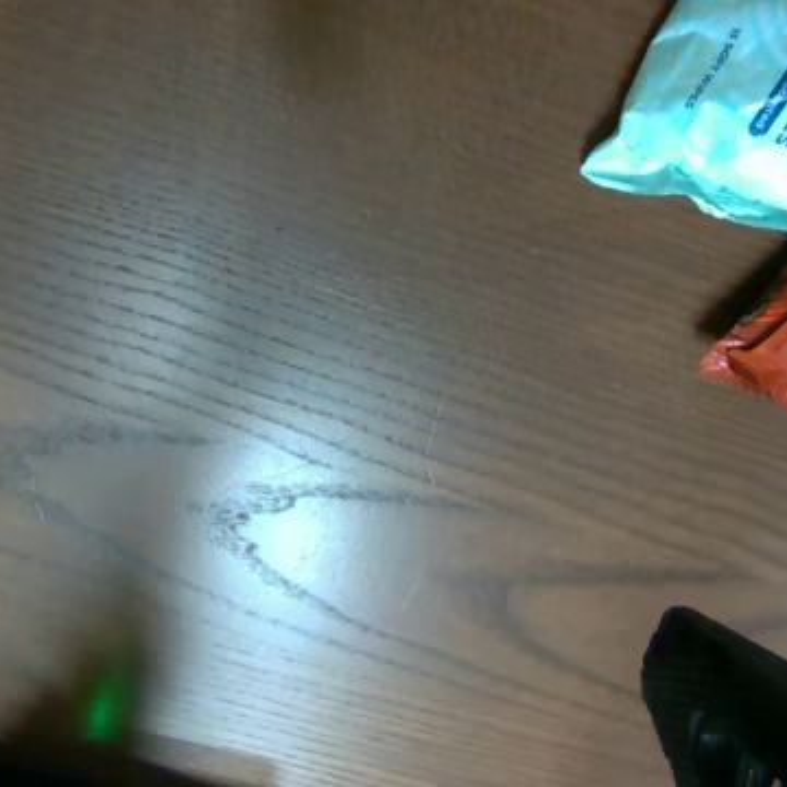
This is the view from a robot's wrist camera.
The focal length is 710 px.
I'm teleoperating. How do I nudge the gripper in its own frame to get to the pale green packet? Right: 0.127 metres / up: 0.050 metres / forward: 0.124 metres.
